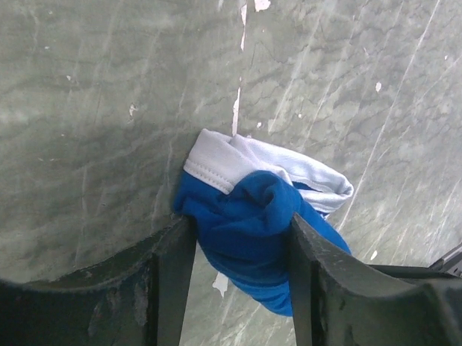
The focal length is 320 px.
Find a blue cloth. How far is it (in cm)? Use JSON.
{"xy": [242, 218], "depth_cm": 13.0}
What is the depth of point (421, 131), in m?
0.280
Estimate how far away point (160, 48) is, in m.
0.119
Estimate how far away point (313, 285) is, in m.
0.080
